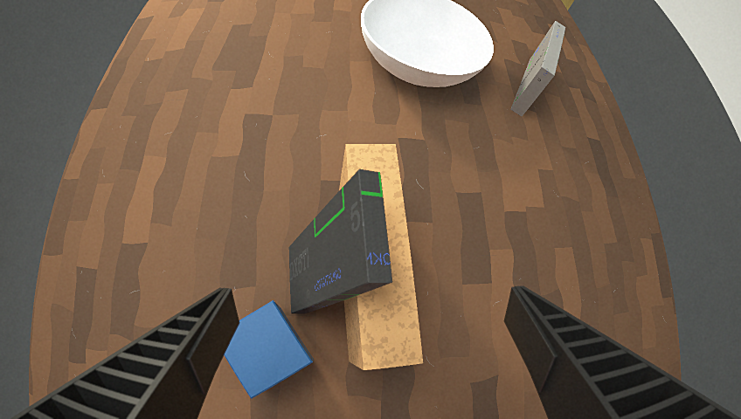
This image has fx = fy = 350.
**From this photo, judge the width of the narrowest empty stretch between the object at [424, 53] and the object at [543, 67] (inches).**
2.0

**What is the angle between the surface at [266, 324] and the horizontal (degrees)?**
0

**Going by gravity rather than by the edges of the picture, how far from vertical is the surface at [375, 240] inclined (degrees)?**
72

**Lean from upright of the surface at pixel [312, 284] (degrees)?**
18

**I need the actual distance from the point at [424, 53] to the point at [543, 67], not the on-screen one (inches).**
5.7

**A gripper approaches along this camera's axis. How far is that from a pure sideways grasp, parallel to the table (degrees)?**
66

